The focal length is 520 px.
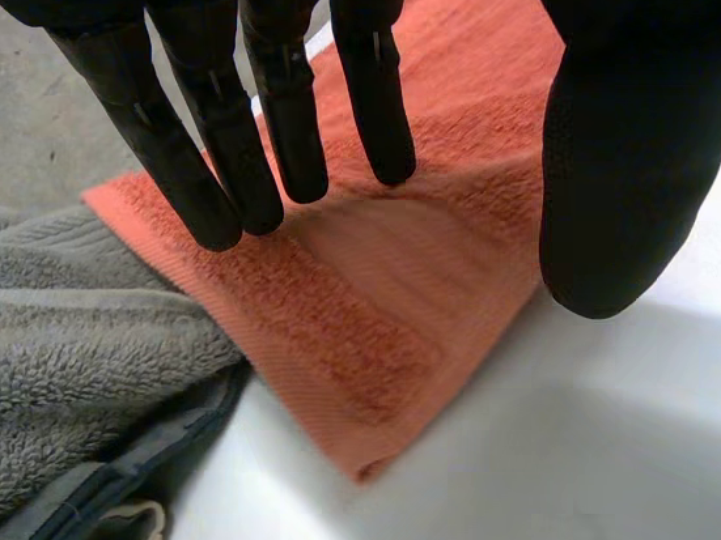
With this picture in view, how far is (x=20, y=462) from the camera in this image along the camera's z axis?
0.14 m

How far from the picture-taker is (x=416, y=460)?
122 mm

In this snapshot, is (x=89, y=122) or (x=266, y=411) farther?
(x=89, y=122)

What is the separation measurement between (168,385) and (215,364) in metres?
0.02

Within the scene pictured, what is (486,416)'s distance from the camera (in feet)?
0.39

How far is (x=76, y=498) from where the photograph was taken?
0.14 metres

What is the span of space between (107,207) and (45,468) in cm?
11.8

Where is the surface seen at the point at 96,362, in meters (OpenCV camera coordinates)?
(-0.079, 0.028, 0.153)

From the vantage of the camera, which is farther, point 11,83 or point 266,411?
point 11,83

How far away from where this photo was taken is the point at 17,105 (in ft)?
1.61

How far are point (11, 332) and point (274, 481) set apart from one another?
0.10 meters

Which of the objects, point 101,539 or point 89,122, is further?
point 89,122

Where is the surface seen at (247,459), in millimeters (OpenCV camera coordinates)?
(-34, 58, 154)

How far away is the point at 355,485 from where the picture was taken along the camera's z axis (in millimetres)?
128

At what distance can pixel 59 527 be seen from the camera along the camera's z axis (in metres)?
0.13

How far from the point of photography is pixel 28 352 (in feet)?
0.48

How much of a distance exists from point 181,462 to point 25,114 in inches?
18.44

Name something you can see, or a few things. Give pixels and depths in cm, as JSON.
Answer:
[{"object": "dark bag", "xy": [88, 521], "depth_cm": 13.4}]
